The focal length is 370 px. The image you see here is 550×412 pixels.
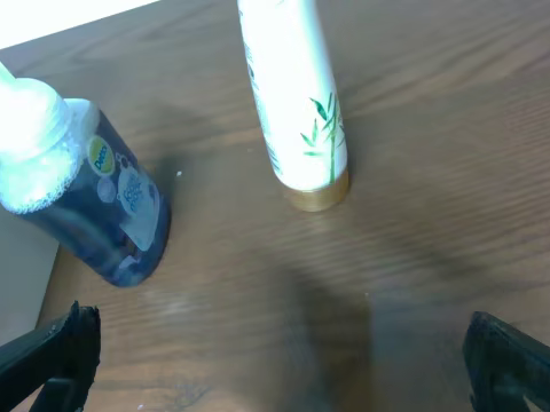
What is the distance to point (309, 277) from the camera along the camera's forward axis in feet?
0.738

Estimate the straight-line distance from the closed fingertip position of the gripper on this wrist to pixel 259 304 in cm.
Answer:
13.0

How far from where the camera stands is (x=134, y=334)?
0.230 meters

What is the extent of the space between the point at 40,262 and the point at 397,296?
0.822 ft

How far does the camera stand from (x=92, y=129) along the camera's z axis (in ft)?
0.676

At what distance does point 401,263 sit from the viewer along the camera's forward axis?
21.7 centimetres

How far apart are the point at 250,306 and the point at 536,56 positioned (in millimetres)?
294

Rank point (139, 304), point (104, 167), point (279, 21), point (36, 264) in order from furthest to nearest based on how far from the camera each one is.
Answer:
point (36, 264)
point (139, 304)
point (104, 167)
point (279, 21)

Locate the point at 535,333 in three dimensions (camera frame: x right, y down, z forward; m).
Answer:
(0.128, 0.063, 0.179)

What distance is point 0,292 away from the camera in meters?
0.240

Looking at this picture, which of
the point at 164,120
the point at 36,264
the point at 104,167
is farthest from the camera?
the point at 164,120

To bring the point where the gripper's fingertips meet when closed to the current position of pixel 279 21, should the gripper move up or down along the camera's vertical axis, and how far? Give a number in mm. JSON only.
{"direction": "up", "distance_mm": 114}

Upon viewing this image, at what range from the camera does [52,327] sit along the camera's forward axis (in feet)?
0.260

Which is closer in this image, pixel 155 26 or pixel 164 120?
pixel 164 120

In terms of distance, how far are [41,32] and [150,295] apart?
1.736 feet

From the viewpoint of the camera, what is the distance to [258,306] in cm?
22.2

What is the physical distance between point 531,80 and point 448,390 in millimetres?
237

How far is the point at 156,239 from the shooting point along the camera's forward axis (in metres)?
0.253

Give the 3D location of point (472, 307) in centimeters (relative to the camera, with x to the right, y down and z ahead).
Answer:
(10.4, 5.3, 19.3)

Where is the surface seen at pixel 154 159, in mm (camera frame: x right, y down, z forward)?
(-105, -40, 324)

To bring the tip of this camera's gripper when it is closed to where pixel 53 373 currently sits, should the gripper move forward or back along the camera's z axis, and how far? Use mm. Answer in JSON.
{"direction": "back", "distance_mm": 17}

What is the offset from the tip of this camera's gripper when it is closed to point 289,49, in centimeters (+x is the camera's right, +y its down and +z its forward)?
(0.5, -10.4, 7.0)

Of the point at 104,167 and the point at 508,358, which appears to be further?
the point at 104,167

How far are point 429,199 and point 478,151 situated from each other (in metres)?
0.053

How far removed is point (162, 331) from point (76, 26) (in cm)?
51.2

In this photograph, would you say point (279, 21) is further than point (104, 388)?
No

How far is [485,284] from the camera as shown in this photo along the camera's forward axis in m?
0.198
